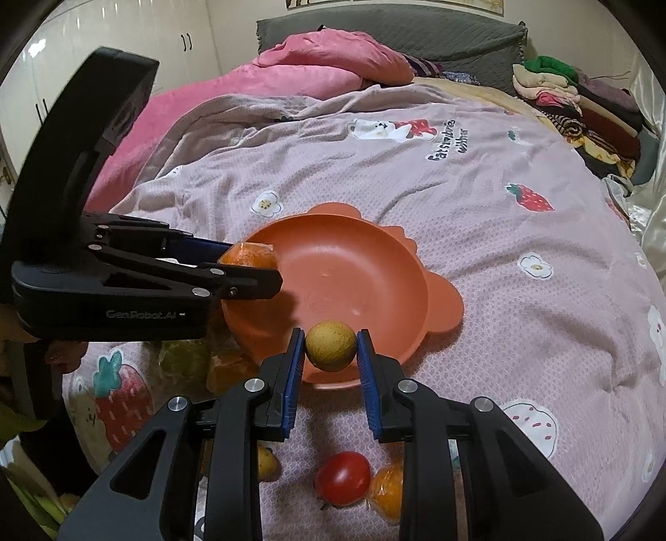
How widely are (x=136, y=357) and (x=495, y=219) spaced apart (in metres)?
0.343

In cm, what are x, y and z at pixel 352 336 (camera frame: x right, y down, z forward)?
(1.0, 2.8, 11.3)

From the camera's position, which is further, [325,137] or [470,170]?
[325,137]

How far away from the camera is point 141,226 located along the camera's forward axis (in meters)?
0.135

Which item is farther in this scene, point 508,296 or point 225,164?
point 225,164

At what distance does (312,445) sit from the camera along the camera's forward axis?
0.121m

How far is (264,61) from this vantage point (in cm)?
68.9

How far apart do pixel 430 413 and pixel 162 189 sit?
39.0 cm

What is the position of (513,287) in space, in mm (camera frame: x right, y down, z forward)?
(138, 10, 155)

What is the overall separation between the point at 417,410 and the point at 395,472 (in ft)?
0.208

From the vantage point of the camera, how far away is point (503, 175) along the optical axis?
0.269 metres

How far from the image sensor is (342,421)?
125mm

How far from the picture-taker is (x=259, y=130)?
0.403 m

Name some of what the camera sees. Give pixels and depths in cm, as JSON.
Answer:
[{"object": "small yellow-brown round fruit", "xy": [331, 346], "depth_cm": 10.8}, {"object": "pink strawberry-print blanket", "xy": [458, 208], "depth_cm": 22.1}, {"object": "small yellowish fruit", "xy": [267, 462], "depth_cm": 11.0}, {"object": "red tomato", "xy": [344, 479], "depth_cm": 9.6}]

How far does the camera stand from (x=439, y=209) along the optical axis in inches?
8.86

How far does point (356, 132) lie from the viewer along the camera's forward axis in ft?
1.247

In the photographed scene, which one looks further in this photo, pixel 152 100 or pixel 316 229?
pixel 152 100

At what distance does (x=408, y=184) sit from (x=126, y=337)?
0.276 m
